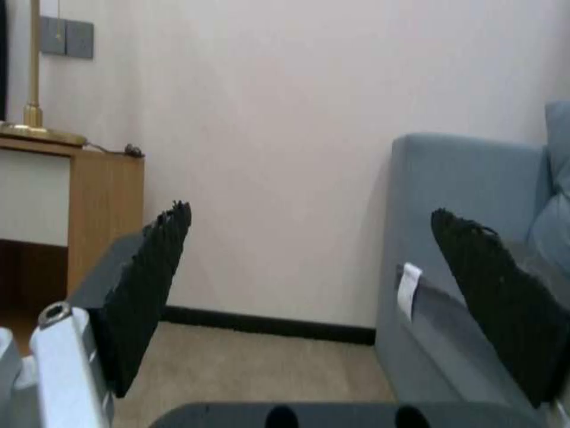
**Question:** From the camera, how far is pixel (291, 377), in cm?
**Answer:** roughly 85.3 cm

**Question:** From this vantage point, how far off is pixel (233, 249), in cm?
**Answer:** roughly 103.8 cm

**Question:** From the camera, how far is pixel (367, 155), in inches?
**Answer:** roughly 40.5 in

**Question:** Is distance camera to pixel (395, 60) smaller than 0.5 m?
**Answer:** no

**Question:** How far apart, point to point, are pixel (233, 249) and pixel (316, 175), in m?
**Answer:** roughly 0.358 m

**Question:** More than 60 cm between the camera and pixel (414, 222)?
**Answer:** yes

